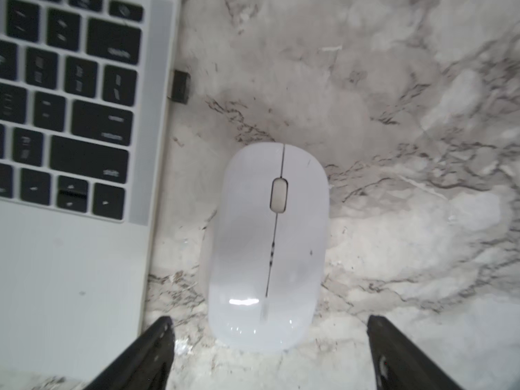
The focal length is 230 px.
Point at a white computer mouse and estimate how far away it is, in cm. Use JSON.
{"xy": [272, 219], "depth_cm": 11.3}
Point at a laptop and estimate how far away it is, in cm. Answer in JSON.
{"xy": [52, 67], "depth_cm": 11.4}
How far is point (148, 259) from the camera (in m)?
0.14
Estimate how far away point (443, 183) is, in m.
0.14
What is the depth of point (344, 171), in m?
0.14
